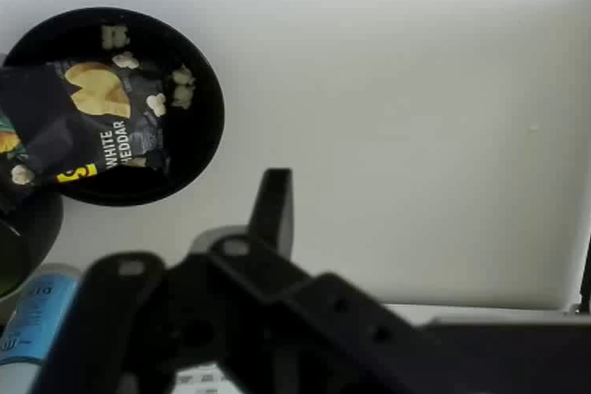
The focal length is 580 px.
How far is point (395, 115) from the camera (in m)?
0.596
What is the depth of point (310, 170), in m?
0.609
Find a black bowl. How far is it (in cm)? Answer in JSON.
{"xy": [63, 37], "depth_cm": 46.6}
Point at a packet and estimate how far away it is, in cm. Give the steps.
Position in the image: (56, 121)
Edge pixels: (58, 61), (72, 179)
Size in the image = sqrt((72 - 58)^2 + (179 - 61)^2) = 119 px
Real size: about 9.5 cm
Distance from the camera = focal length * real size / size in the image = 580 * 9.5 / 119 = 46.3 cm
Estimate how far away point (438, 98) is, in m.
0.594
